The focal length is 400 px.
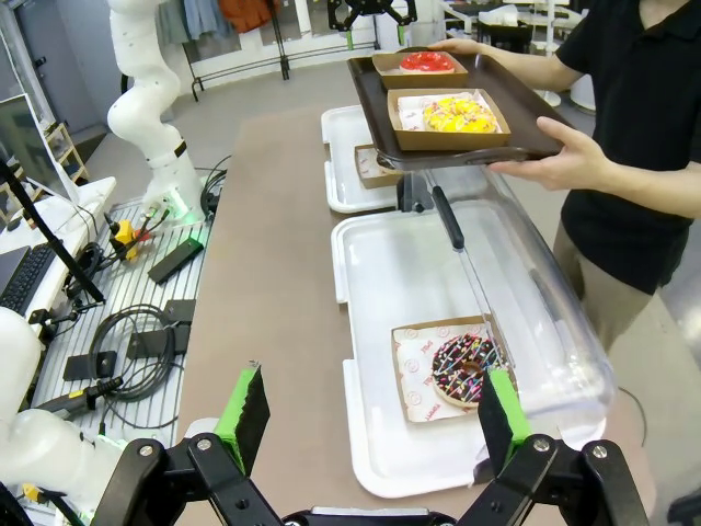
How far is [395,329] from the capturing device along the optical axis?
514 millimetres

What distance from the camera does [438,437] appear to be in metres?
0.427

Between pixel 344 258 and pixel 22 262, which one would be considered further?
pixel 22 262

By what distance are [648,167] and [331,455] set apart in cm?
58.3

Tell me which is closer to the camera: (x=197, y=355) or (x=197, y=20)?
(x=197, y=355)

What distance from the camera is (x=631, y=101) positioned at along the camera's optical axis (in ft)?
1.426

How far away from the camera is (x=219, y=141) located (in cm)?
295.5

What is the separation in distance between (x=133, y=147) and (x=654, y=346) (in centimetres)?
428.4

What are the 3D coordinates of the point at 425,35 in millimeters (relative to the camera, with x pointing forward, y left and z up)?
(3881, -776, 2642)

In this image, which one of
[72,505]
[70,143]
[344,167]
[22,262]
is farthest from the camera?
[70,143]

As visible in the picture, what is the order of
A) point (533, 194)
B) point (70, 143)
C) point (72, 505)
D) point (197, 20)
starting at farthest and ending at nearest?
point (197, 20), point (70, 143), point (533, 194), point (72, 505)

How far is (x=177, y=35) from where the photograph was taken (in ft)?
10.945

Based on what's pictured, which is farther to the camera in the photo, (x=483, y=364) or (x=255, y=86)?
(x=255, y=86)

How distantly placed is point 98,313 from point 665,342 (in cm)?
210.5

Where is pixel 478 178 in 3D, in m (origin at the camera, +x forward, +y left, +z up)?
(0.752, -0.242, 0.185)

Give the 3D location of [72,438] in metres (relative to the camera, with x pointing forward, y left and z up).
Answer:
(0.425, 0.401, -0.237)

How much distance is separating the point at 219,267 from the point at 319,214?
212 mm

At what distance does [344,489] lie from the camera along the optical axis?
0.403m

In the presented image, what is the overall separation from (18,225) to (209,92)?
339.0 centimetres

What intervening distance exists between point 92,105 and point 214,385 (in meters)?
4.899

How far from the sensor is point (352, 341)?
1.777 feet

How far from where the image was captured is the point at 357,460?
405 millimetres

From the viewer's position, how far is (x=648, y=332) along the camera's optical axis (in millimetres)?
1434
